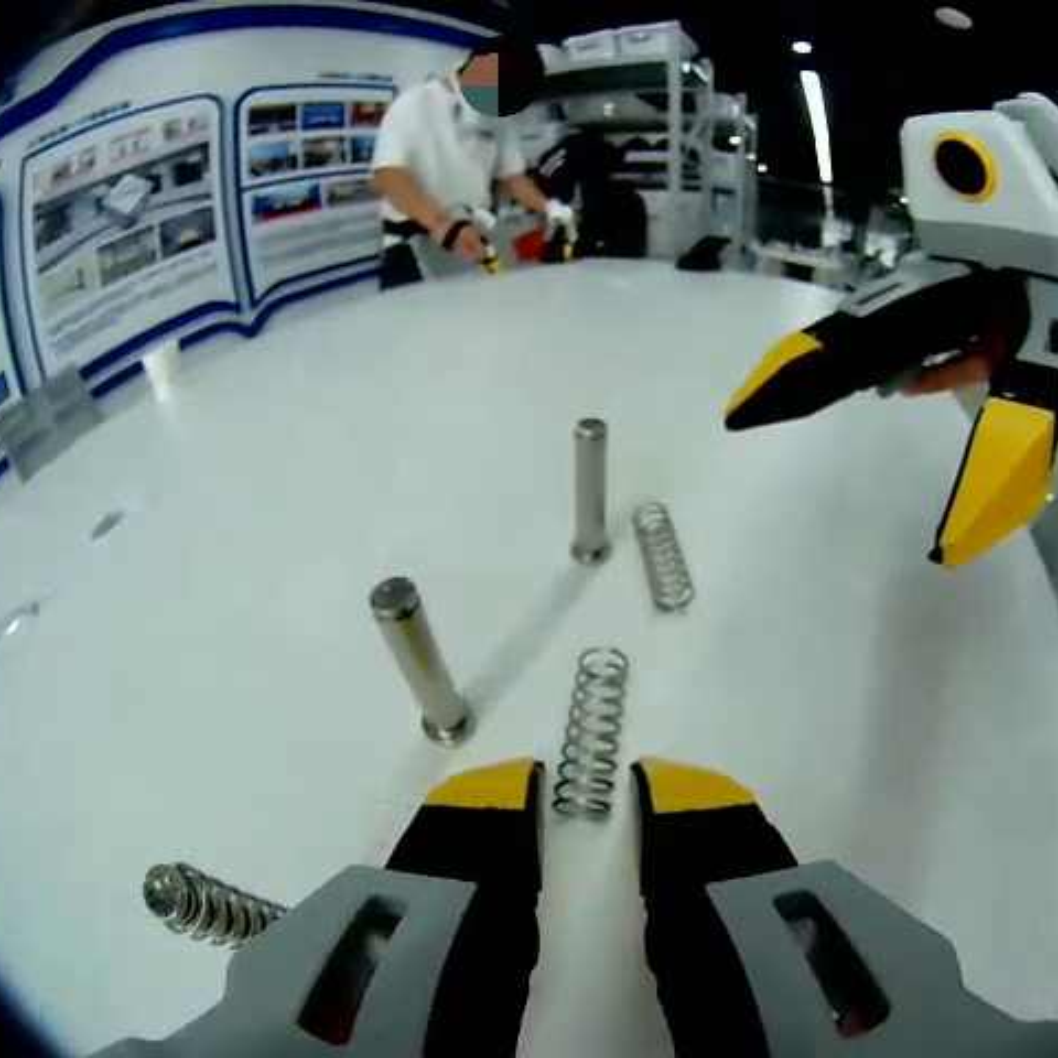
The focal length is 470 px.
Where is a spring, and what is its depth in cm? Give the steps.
Pixel: (600, 677)
Opposite edges: (566, 729), (619, 736)
Size in the image = sqrt((619 - 566)**2 + (736 - 729)**2) = 53 px
Physical size ~ 1.5 cm
Distance = focal length * physical size / size in the image = 470 * 1.5 / 53 = 13.3 cm
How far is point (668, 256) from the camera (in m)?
1.962
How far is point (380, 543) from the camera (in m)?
0.202
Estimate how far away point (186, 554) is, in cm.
19.7
